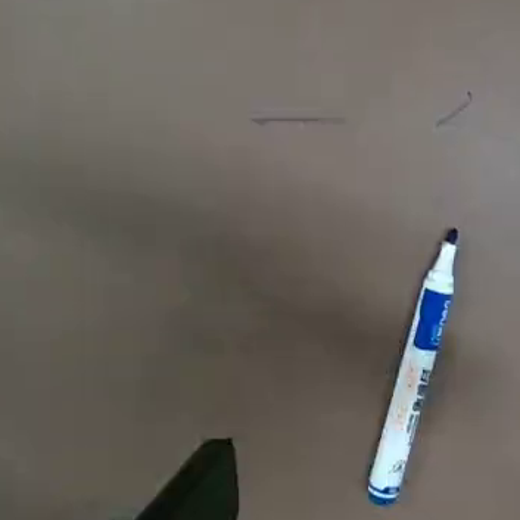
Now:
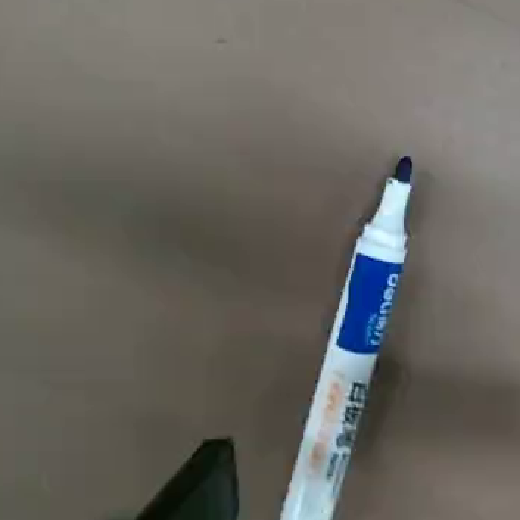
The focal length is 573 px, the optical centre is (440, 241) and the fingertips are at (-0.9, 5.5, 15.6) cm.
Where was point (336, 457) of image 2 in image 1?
[412, 417]
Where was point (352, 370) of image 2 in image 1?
[422, 361]
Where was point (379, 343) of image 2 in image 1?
[438, 344]
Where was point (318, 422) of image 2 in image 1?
[401, 393]
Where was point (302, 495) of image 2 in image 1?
[390, 442]
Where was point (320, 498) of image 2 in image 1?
[401, 444]
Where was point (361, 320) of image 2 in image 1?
[428, 330]
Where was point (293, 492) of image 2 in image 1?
[384, 440]
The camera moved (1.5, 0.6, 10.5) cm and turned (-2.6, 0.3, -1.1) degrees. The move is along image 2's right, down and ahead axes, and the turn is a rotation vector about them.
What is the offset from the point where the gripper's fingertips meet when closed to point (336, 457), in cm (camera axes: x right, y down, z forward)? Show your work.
Match in image 1: (412, 417)
Lens distortion: small
With the camera's turn undone = (412, 417) rotated by (2.6, -0.3, 1.1) degrees = (406, 388)
Disparity in x = 406 - 336 = 70 px
Pixels from centre = 406 - 440 = -34 px
Depth = (focal length * move right - pixels from centre * move ahead) / disparity = (573 * 1.5 - (-34) * 10.5) / 70 = (859.5 - (-357)) / 70 = 1216.5 / 70 = 17.4 cm
Right of the camera = (x - centre x) * depth / focal length = (336 - 440) * 17.4 / 573 = -3.2 cm
Down from the camera = (y - centre y) * depth / focal length = (457 - 241) * 17.4 / 573 = 6.6 cm
Offset = (right, down, depth) - fingertips = (-3.2, 6.6, 17.4) - (-0.9, 5.5, 15.6) = (-2.3, 1.1, 1.8) cm
Would closing now pinch that exact spot? no
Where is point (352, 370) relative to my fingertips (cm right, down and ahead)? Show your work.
Match in image 1: (422, 361)
Lens distortion: small
With the camera's turn undone = (422, 361) rotated by (2.6, -0.3, 1.1) degrees = (417, 334)
Disparity in x = 417 - 352 = 65 px
Pixels from centre = 417 - 440 = -23 px
Depth = (focal length * move right - pixels from centre * move ahead) / disparity = (573 * 1.5 - (-23) * 10.5) / 65 = (859.5 - (-241.5)) / 65 = 1101 / 65 = 16.9 cm
Right of the camera = (x - centre x) * depth / focal length = (352 - 440) * 16.9 / 573 = -2.6 cm
Down from the camera = (y - centre y) * depth / focal length = (370 - 241) * 16.9 / 573 = 3.8 cm
Offset = (right, down, depth) - fingertips = (-2.6, 3.8, 16.9) - (-0.9, 5.5, 15.6) = (-1.7, -1.7, 1.3) cm
Would closing now pinch that exact spot? no
